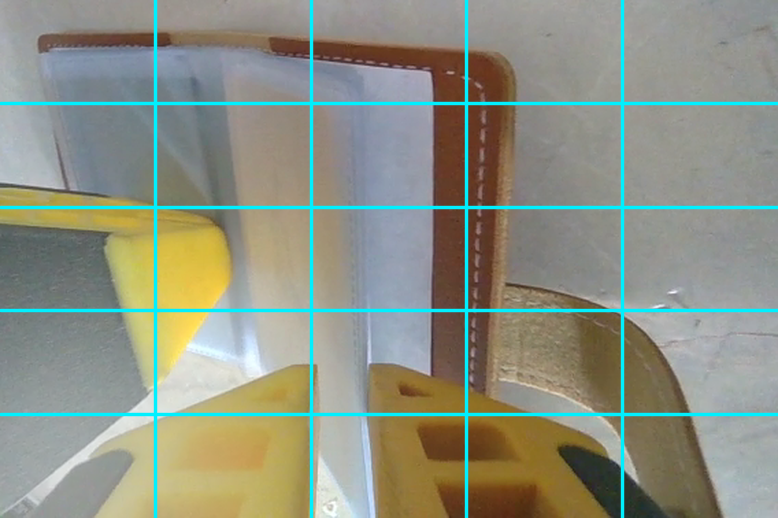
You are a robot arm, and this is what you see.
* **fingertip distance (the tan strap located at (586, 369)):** 0.058 meters.
